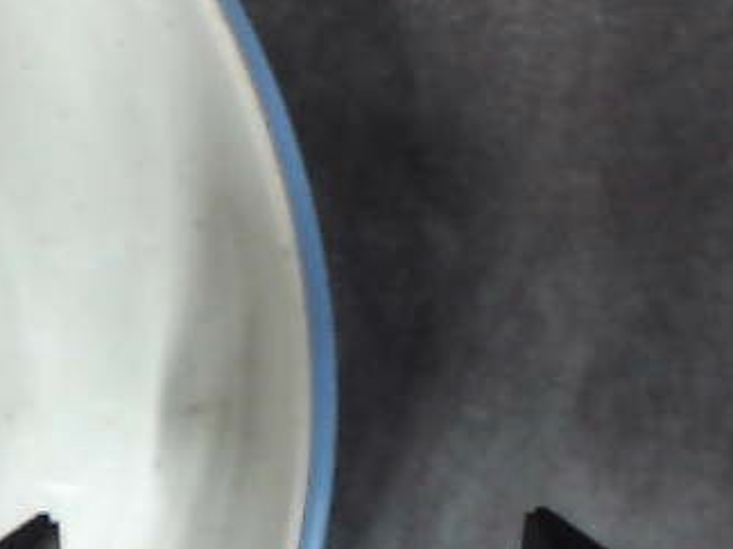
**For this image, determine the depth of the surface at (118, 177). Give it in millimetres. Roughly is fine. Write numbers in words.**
One hundred forty-three millimetres

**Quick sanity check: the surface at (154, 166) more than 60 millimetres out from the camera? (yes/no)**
Yes

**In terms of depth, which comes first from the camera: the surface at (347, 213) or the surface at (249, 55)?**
The surface at (249, 55)

